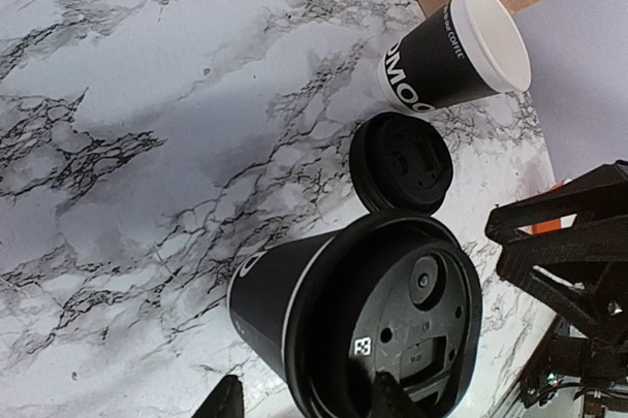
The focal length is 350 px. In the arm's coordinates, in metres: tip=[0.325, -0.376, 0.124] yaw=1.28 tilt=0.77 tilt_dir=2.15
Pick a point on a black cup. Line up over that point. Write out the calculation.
Black cup: pixel (378, 294)
Spot straight below the gripper: (305, 388)
Offset right in the picture: about 0.016 m
Offset up in the picture: about 0.029 m
Picture right, in the arm's axes = (cos(yaw), sin(yaw)) = (cos(1.28), sin(1.28)) = (0.287, 0.958)
Picture up, in the arm's axes = (-sin(yaw), cos(yaw)) = (-0.958, 0.287)
Move = offset right * picture right + offset up * picture up = 0.016 * (0.287, 0.958) + 0.029 * (-0.958, 0.287) = (-0.023, 0.024) m
New position = tip + move = (0.325, -0.376) + (-0.023, 0.024) = (0.302, -0.352) m
Length of the move = sqrt((-0.023)^2 + 0.024^2) = 0.033 m
Already lined up (within 0.02 m)? 0.033 >= 0.02, so no
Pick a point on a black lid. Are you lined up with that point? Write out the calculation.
Black lid: pixel (402, 167)
Spot straight below the gripper: (305, 388)
Offset right in the picture: about 0.136 m
Offset up in the picture: about 0.101 m
Picture right, in the arm's axes = (cos(yaw), sin(yaw)) = (cos(1.28), sin(1.28)) = (0.287, 0.958)
Picture up, in the arm's axes = (-sin(yaw), cos(yaw)) = (-0.958, 0.287)
Move = offset right * picture right + offset up * picture up = 0.136 * (0.287, 0.958) + 0.101 * (-0.958, 0.287) = (-0.058, 0.159) m
New position = tip + move = (0.325, -0.376) + (-0.058, 0.159) = (0.267, -0.217) m
Length of the move = sqrt((-0.058)^2 + 0.159^2) = 0.169 m
Lined up (within 0.02 m)? 0.169 >= 0.02, so no
